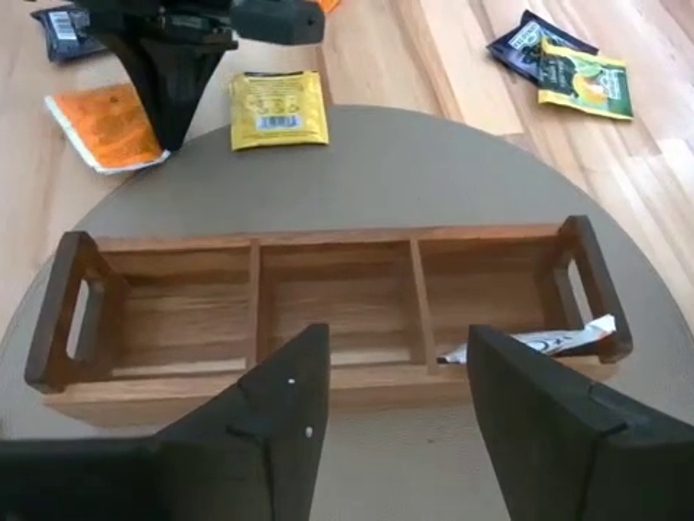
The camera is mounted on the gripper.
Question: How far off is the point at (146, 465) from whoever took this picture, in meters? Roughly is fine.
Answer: 0.03 meters

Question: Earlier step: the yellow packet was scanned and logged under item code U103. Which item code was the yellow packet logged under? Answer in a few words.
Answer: Item code U103

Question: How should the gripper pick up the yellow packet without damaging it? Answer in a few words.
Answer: Pinch it gently by an edge

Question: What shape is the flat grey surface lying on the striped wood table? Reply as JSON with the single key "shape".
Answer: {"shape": "round"}

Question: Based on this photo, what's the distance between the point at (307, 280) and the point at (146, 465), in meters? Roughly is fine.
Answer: 0.22 meters

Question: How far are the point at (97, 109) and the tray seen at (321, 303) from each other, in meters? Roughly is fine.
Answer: 0.21 meters

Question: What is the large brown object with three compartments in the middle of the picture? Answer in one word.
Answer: Tray

